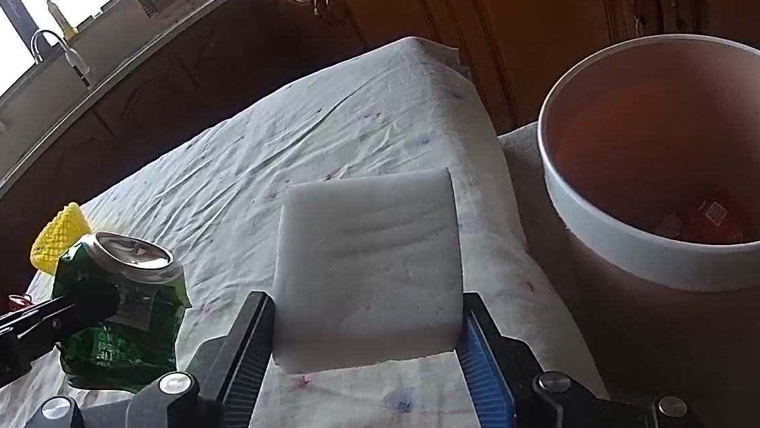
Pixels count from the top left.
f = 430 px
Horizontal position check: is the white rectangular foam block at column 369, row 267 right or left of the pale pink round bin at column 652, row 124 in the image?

left

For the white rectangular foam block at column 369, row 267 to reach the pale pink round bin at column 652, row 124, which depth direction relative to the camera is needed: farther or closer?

farther

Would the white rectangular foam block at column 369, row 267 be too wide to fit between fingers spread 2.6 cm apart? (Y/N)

Y

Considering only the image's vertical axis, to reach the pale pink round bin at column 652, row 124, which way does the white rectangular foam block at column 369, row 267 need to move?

up

